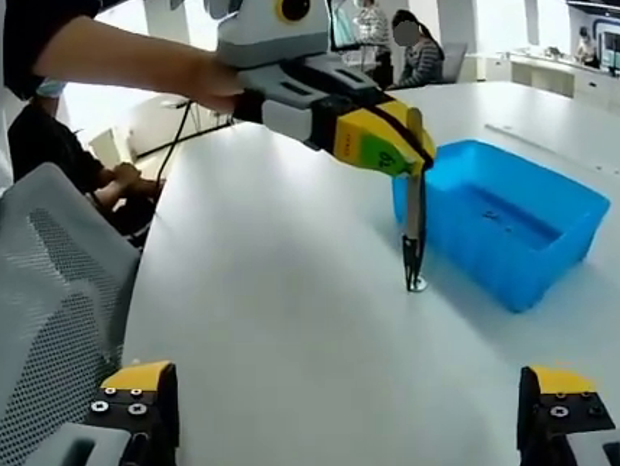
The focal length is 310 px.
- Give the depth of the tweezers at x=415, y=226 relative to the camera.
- It's roughly 16.7 centimeters from the lens.
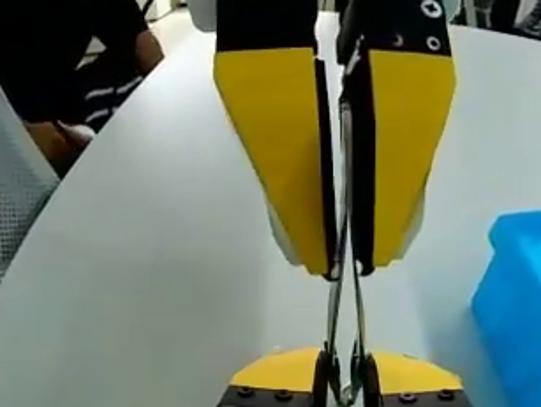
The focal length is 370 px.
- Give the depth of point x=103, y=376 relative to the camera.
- It's roughly 14.2 centimeters from the lens.
